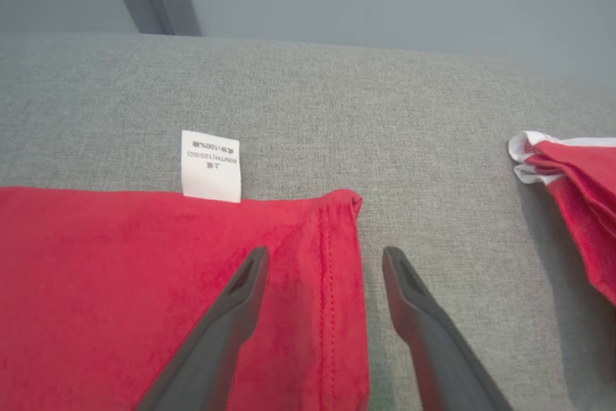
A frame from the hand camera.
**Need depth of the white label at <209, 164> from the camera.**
Close to 127 mm.

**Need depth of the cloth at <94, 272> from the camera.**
Close to 118 mm.

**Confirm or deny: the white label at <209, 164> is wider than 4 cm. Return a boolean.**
false

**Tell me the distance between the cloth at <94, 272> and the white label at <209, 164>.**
Estimated: 66 mm.

